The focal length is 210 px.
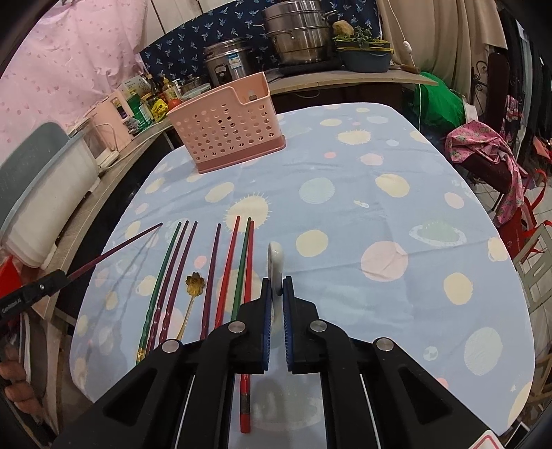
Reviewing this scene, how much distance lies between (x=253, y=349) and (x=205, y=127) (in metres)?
0.368

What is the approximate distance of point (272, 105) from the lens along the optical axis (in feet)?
1.051

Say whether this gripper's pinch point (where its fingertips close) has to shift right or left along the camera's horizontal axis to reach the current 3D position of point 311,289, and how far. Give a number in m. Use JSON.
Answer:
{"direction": "right", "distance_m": 0.031}

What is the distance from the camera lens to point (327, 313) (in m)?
0.176

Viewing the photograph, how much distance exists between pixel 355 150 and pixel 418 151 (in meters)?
0.112

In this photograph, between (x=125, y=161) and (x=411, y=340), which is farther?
(x=125, y=161)

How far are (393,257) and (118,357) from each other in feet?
1.175

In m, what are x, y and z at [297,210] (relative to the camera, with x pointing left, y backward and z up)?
(-0.025, -0.263, 0.027)

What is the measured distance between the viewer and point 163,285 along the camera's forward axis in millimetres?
248

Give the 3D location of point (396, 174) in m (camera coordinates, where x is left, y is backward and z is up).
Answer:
(-0.165, -0.255, 0.079)

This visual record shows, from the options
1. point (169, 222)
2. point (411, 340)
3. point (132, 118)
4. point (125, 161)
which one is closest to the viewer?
point (411, 340)

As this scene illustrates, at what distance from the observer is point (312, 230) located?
0.237 metres

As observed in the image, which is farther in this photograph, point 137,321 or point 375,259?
point 137,321

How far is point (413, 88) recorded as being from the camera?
63.4 centimetres

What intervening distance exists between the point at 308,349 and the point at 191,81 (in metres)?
1.332

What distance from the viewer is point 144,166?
0.669m

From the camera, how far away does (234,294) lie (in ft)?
0.703

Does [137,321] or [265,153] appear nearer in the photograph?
[137,321]

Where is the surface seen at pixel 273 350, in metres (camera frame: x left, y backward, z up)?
(0.003, -0.167, -0.104)

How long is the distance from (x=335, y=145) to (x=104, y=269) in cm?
48.8

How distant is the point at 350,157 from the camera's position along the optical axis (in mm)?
304

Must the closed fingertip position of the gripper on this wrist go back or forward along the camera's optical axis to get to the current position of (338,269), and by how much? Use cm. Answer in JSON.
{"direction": "forward", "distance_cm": 7.0}

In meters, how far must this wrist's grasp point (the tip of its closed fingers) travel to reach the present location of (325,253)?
0.099

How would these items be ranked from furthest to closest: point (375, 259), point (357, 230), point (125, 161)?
point (125, 161) → point (357, 230) → point (375, 259)

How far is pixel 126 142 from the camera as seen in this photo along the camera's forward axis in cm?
66.1

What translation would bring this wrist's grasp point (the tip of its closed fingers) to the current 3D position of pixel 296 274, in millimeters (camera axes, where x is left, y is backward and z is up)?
(-18, -80, -5)

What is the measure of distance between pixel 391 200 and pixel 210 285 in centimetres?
23.3
